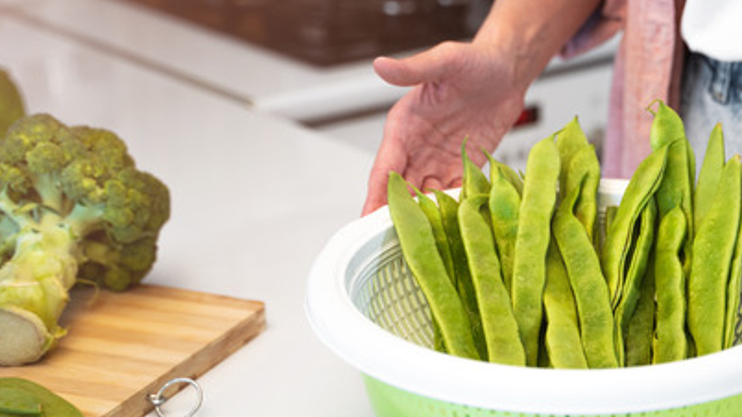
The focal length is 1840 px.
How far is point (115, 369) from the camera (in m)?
1.050
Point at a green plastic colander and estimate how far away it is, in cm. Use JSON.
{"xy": [573, 412], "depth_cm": 84.9}
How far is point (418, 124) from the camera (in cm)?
114.0
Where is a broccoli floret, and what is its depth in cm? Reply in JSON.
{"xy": [50, 229], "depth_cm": 111.1}
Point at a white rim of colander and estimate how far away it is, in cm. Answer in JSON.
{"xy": [578, 382], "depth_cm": 84.8}
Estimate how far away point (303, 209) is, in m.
1.317
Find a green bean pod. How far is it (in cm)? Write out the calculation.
Position in the image: (534, 242)
Edge pixels: (528, 364), (543, 139)
Apparent size = √((543 - 528)² + (364 - 139)²) = 225 px
True size ≈ 12.2 cm
Distance from the camera = focal length × true size / apparent size = 1840 × 12.2 / 225 = 99.8 cm
